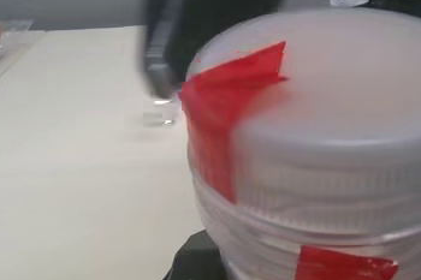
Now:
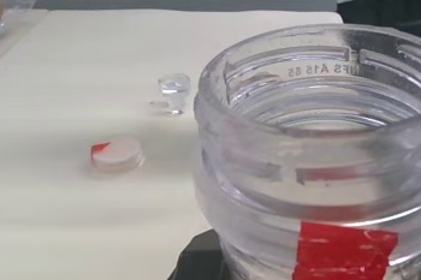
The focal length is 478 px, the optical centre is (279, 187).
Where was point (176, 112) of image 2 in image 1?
[169, 122]
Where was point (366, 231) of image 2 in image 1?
moved
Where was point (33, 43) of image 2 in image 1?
[30, 63]
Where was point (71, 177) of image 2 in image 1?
[68, 187]
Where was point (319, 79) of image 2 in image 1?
moved
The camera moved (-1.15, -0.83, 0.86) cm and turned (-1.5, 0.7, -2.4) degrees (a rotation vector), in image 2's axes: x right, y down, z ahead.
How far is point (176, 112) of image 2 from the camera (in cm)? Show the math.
Same point in image 1: (169, 122)
Lens distortion: small
Corrected for the turn = (169, 122) rotated by (1.5, -0.7, 2.4) degrees = (165, 104)
Shift in x = 165 - 176 = -11 px
Pixels from centre = 165 - 279 = -114 px
Depth = (focal length × move right - pixels from centre × move ahead) / shift = (478 × (-1.15) - (-114) × 0.86) / (-11) = (-549.7 - (-98.04)) / (-11) = -451.66 / (-11) = 41.1 cm
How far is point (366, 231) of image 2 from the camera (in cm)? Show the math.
Same point in image 1: it moved, so can't triangulate
Estimated depth ≈ 5.8 cm
